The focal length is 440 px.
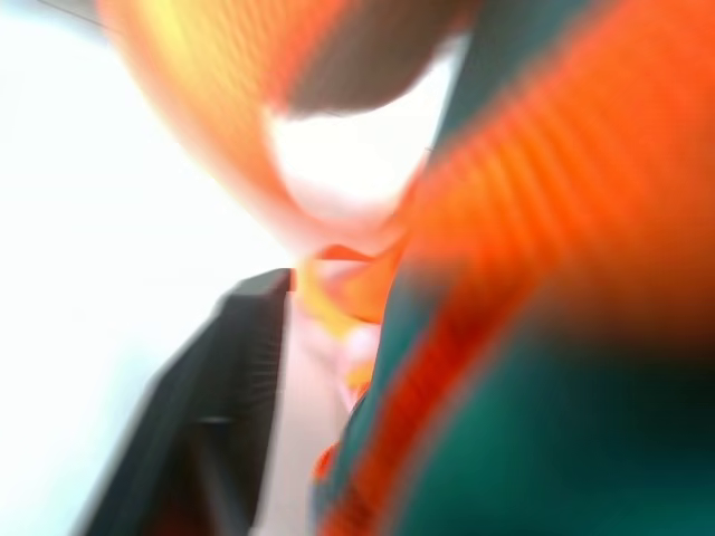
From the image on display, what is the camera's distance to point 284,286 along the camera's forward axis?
0.091 m

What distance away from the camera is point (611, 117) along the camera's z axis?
52 mm

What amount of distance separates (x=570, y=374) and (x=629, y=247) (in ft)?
0.053

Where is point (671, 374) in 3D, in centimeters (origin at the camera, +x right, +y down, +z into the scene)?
(3.5, 1.2, 4.8)

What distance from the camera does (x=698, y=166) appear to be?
4.4cm

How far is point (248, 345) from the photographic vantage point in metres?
0.072

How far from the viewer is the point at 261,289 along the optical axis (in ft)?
0.273

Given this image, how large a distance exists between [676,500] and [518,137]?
4.7 centimetres

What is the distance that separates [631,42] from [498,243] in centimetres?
2.8

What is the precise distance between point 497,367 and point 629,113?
34mm

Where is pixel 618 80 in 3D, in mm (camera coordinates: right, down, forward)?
(32, -22, 52)

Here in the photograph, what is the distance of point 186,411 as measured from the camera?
6.1 cm

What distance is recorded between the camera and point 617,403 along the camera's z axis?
5.0 centimetres

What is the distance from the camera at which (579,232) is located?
0.052 m

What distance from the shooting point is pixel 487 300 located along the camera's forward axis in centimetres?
5.2

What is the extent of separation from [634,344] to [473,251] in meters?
0.021

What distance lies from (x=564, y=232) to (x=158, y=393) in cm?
5.9

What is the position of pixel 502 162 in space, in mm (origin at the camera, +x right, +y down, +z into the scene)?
(20, -14, 59)
